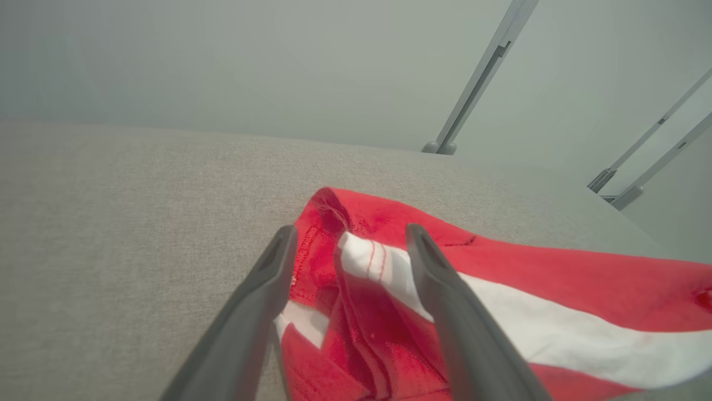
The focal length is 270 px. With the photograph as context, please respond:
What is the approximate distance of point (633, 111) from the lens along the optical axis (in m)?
0.89

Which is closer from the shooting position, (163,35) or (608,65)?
(163,35)

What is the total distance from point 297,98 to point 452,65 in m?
0.34

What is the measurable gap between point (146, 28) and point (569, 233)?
625 mm

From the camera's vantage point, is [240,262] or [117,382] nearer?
[117,382]

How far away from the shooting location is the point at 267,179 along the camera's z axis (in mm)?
228

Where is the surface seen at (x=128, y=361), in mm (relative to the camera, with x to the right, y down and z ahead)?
(-96, 72, 112)

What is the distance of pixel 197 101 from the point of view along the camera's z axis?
46.1 centimetres

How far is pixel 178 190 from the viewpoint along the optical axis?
0.19m

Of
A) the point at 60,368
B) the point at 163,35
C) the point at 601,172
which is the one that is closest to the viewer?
the point at 60,368

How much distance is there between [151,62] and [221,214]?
0.36 metres

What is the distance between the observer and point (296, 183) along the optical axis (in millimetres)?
235

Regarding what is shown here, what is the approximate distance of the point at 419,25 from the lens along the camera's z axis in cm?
50.1

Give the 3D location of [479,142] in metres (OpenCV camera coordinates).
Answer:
(0.363, -0.146, 0.780)

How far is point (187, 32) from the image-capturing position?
1.273ft

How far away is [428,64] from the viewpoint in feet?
1.85

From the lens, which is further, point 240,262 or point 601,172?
point 601,172

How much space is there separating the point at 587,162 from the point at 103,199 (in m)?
1.37

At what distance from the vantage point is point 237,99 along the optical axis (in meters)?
0.48

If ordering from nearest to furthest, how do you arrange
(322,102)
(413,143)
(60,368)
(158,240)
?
(60,368) → (158,240) → (322,102) → (413,143)

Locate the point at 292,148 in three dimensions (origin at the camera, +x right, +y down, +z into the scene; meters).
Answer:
(-0.062, -0.046, 0.281)

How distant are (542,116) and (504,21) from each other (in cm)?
34.8

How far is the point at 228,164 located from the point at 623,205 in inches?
57.56
